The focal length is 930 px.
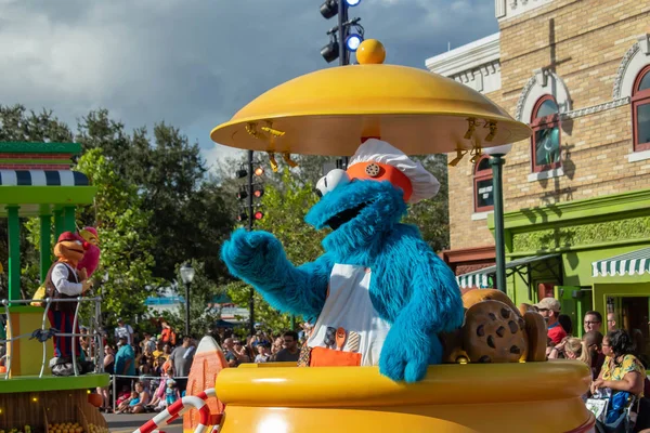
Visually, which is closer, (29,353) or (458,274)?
(29,353)

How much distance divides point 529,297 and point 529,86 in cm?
376

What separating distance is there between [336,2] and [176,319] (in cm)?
2091

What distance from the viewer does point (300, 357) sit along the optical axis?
14.8 ft

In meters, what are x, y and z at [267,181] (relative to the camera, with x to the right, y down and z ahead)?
(-2.71, -1.65, 43.41)

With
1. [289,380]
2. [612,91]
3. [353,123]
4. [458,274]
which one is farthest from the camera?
[458,274]

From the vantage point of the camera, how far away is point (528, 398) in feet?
12.8

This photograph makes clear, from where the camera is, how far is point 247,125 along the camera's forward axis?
4590 millimetres

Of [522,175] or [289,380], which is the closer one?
[289,380]

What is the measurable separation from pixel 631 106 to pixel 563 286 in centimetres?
316

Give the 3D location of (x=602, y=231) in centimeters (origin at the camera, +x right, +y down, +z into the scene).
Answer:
(449, 24, 1499)

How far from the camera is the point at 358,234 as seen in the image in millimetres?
4180

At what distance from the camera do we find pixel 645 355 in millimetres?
14016

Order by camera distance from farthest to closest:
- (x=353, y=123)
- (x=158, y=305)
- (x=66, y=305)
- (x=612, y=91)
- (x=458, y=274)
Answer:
(x=158, y=305), (x=458, y=274), (x=612, y=91), (x=66, y=305), (x=353, y=123)

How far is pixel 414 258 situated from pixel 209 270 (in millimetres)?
37857

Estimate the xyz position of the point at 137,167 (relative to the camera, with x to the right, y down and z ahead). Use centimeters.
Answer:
(-835, -219, 4122)

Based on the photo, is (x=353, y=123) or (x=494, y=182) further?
(x=494, y=182)

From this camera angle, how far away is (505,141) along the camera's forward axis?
17.1 ft

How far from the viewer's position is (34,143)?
30.0ft

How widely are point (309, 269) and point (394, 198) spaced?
62 centimetres

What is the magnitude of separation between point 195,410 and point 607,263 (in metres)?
9.19

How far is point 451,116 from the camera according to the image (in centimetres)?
442

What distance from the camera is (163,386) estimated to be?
16.6 metres
